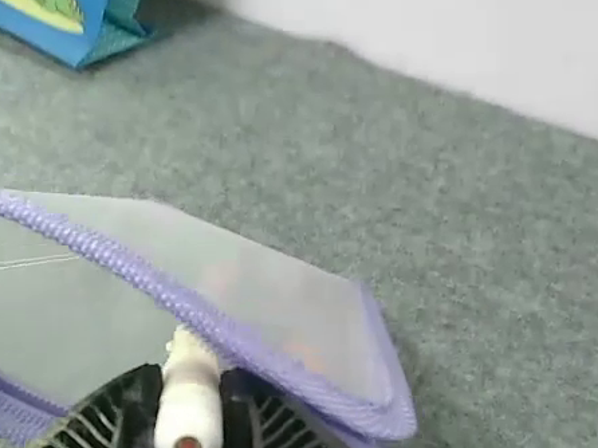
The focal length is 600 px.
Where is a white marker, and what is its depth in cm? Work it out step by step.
Pixel: (189, 433)
Edges: (160, 400), (220, 400)
Apparent span = 220 - 160 = 60 px
True span ≈ 1.2 cm
Depth = focal length × true span / apparent span = 600 × 1.2 / 60 = 12.0 cm
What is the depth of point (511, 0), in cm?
38.3
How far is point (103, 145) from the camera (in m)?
0.405
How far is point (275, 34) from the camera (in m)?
0.501
